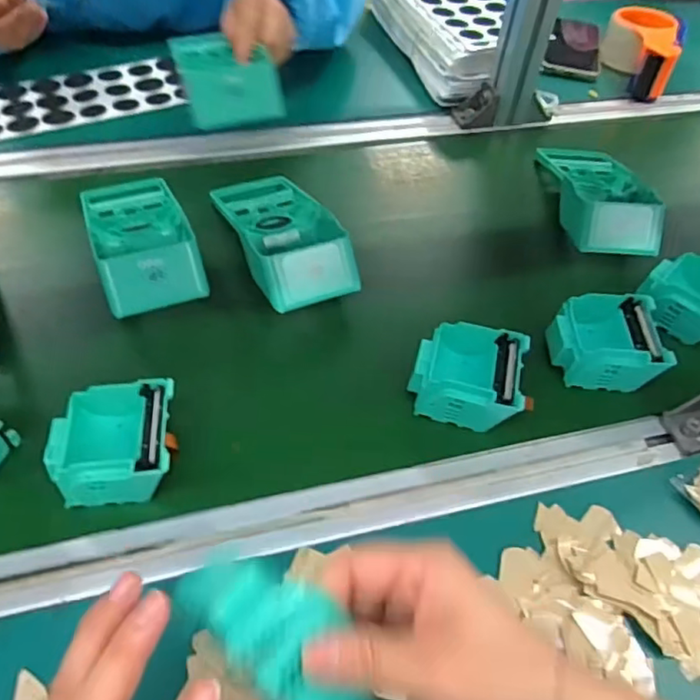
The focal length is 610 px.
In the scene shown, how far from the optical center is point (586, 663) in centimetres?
35.3

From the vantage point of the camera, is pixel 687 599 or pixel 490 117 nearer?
pixel 687 599

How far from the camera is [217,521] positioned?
1.287 ft

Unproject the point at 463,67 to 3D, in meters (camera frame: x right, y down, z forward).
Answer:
(0.132, -0.327, 0.707)

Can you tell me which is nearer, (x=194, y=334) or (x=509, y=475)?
(x=509, y=475)

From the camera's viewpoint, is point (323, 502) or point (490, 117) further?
point (490, 117)

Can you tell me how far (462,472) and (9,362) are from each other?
368 millimetres

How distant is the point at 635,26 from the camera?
773mm

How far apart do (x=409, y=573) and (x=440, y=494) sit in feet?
0.594

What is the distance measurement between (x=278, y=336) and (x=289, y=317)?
2.1 cm

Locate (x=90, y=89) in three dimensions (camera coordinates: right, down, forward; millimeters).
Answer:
(-306, -307, 717)

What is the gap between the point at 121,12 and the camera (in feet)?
2.482

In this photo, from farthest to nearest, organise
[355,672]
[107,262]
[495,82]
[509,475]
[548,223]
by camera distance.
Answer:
[495,82] → [548,223] → [107,262] → [509,475] → [355,672]

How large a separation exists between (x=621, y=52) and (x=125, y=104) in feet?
2.030

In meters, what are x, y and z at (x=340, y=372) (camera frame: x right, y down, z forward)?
(-0.008, 0.018, 0.490)

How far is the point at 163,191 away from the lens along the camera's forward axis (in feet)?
1.922

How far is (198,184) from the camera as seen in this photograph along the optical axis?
634 millimetres

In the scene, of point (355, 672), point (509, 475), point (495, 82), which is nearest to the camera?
point (355, 672)

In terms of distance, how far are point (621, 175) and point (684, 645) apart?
0.462m

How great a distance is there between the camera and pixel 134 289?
47.6cm

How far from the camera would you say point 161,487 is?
1.365 feet

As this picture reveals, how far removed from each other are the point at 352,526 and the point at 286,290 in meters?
0.195

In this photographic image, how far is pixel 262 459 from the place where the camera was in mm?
440
